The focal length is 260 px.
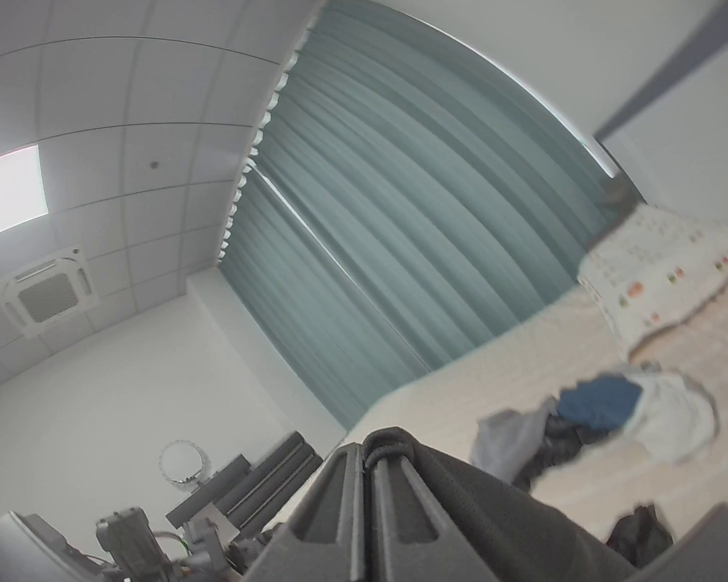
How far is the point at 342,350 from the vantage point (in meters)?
2.411

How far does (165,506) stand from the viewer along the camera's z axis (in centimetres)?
165.6

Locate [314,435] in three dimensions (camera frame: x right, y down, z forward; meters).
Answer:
(-0.582, 1.693, 2.700)

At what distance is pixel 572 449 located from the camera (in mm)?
343

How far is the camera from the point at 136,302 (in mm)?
2468

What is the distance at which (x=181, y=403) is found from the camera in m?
2.370

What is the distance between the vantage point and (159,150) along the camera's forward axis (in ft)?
5.021

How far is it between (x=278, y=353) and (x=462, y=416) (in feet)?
8.758

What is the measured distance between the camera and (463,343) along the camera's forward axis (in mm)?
1711

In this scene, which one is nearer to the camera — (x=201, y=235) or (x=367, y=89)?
(x=367, y=89)

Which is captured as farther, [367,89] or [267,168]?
[267,168]

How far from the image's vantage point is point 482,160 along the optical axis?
4.268 feet

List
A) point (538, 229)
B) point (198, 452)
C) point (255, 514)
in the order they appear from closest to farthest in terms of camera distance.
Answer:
point (538, 229), point (255, 514), point (198, 452)

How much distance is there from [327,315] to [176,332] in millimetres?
2133

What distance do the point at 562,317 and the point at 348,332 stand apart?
1728mm

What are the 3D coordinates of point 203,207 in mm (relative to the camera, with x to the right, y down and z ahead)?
(-1666, -900, 2352)

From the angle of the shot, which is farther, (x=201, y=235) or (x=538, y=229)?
(x=201, y=235)

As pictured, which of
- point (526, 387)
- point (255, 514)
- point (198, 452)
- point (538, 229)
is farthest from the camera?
point (198, 452)

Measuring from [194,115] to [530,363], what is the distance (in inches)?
102.05

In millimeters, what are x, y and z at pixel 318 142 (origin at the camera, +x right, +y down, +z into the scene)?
(-344, -1148, 1821)

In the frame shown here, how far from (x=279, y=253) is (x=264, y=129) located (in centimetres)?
119.2

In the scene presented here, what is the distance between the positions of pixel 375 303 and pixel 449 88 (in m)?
1.548

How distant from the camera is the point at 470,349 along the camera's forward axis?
66.50 inches
